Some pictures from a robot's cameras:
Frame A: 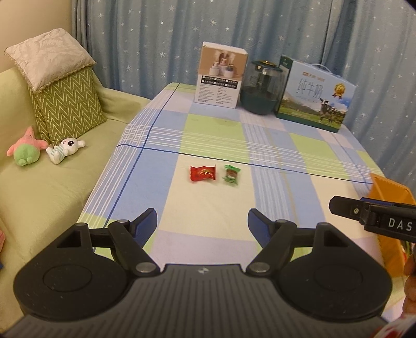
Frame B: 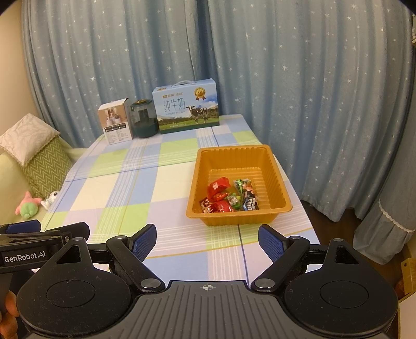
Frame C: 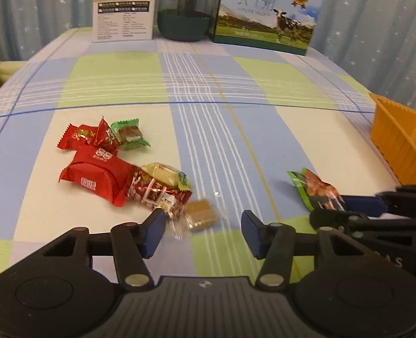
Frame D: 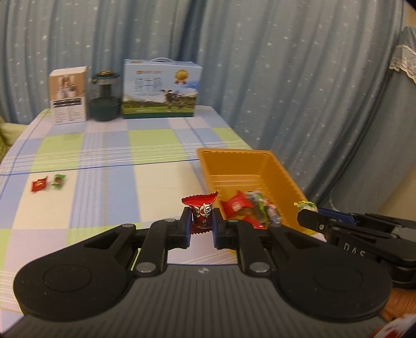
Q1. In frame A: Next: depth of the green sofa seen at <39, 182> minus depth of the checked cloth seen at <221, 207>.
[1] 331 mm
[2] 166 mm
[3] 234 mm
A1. [1] 331 mm

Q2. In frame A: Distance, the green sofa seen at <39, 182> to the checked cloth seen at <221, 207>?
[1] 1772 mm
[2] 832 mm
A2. [2] 832 mm

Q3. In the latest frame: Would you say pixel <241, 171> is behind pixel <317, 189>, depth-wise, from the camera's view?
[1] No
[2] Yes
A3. [1] No

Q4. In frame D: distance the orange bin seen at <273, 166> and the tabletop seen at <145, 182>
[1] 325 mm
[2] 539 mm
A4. [1] 325 mm

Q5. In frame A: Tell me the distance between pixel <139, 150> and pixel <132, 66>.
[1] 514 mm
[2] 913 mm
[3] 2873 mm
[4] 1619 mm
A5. [2] 913 mm

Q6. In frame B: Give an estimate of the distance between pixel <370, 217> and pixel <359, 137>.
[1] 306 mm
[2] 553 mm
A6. [2] 553 mm

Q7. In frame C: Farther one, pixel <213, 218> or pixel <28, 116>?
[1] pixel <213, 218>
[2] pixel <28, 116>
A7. [2] pixel <28, 116>

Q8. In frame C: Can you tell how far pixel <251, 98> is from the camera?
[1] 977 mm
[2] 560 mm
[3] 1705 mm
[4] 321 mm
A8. [4] 321 mm

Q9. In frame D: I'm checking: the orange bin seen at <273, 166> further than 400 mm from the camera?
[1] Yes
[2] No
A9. [1] Yes

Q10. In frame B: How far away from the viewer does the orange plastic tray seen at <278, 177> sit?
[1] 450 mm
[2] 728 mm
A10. [1] 450 mm

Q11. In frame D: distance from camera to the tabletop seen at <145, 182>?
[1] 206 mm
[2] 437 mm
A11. [2] 437 mm

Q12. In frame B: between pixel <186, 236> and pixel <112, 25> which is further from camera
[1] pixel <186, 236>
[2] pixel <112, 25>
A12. [2] pixel <112, 25>

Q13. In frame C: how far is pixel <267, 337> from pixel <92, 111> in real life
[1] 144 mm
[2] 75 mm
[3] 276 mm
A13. [3] 276 mm

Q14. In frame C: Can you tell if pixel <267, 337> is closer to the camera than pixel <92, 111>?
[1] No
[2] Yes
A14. [2] Yes

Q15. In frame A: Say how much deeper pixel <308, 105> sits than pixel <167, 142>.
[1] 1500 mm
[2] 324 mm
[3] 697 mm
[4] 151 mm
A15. [4] 151 mm

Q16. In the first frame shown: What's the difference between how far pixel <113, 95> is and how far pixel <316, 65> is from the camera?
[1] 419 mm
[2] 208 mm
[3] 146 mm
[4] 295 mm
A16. [1] 419 mm

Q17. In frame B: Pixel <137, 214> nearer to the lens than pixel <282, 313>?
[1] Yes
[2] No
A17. [2] No

